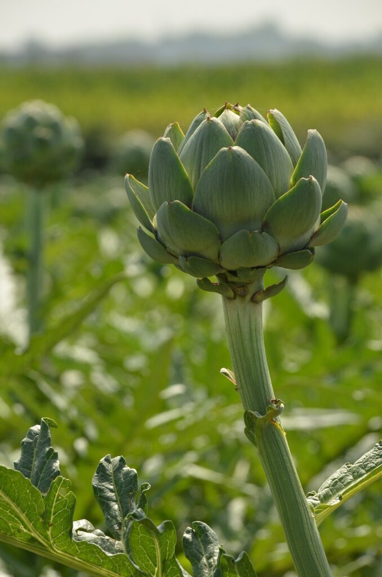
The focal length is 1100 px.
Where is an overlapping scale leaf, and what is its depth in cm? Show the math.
Pixel: (234, 192)
Opposite edges: (232, 146), (234, 233)
Apparent span = √((234 − 232)² + (233 − 146)²) = 87 px
True span ≈ 4.1 cm
Distance from the camera = focal length × true span / apparent span = 1100 × 4.1 / 87 = 51.8 cm
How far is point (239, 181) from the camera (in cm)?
52.3
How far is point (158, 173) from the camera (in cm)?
53.4
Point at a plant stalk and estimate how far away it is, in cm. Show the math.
Pixel: (34, 258)
Opposite edges: (30, 337), (34, 189)
Apparent span = √((34 − 30)² + (337 − 189)²) = 148 px
True span ≈ 17.7 cm
Distance from the camera = focal length × true span / apparent span = 1100 × 17.7 / 148 = 131.6 cm
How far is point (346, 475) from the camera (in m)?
0.544
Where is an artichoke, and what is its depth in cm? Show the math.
Pixel: (234, 196)
Opposite edges: (130, 202), (345, 203)
Apparent span = √((345 − 130)² + (203 − 202)²) = 215 px
True span ≈ 10.4 cm
Distance from the camera = focal length × true span / apparent span = 1100 × 10.4 / 215 = 53.2 cm
